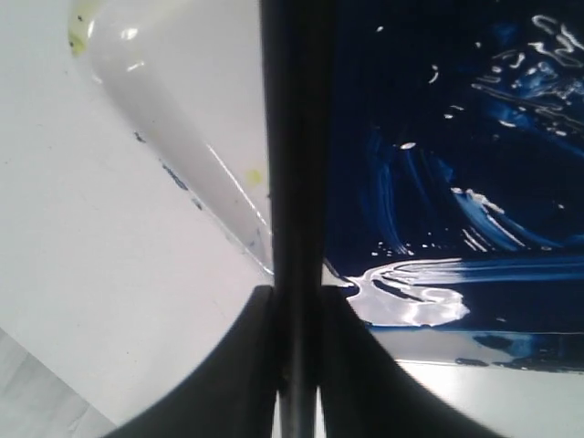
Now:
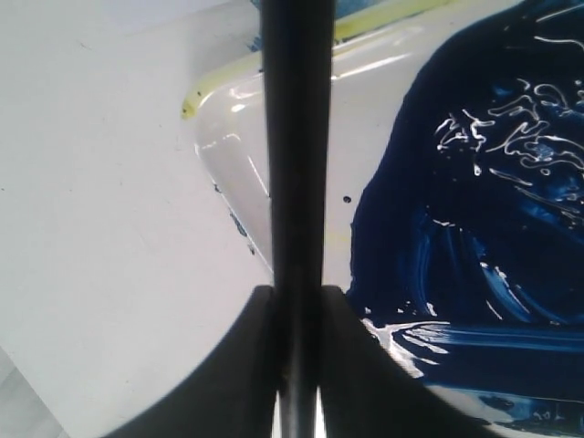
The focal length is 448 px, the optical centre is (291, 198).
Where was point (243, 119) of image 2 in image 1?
[144, 49]
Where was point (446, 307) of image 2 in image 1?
[423, 244]
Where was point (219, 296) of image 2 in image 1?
[187, 260]
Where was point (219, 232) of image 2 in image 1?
[166, 190]
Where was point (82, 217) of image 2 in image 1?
[29, 192]
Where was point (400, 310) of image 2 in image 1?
[374, 253]
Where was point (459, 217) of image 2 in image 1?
[418, 136]
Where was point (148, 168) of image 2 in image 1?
[72, 126]
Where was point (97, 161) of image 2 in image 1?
[19, 126]
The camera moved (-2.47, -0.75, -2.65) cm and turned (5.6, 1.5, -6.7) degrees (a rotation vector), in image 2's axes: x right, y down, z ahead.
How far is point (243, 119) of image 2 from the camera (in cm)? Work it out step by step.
In image 1: (144, 49)
Lens distortion: small
With the camera's turn undone = (144, 49) rotated by (-5.6, -1.5, 6.7) degrees = (151, 79)
Parallax in x = 151 - 243 = -92 px
Pixels from centre = 151 - 291 = -140 px
Depth = (focal length · move right - pixels from centre · move ahead) / parallax = (448 · (-2.47) - (-140) · (-2.65)) / (-92) = (-1106.56 - 371) / (-92) = -1477.56 / (-92) = 16.1 cm
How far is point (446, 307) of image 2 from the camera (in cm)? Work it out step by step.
In image 1: (423, 244)
Lens distortion: small
With the camera's turn undone = (423, 244) rotated by (-5.6, -1.5, 6.7) degrees = (404, 303)
Parallax in x = 404 - 446 = -42 px
Pixels from centre = 404 - 291 = 113 px
Depth = (focal length · move right - pixels from centre · move ahead) / parallax = (448 · (-2.47) - 113 · (-2.65)) / (-42) = (-1106.56 - (-299.45)) / (-42) = -807.11 / (-42) = 19.2 cm
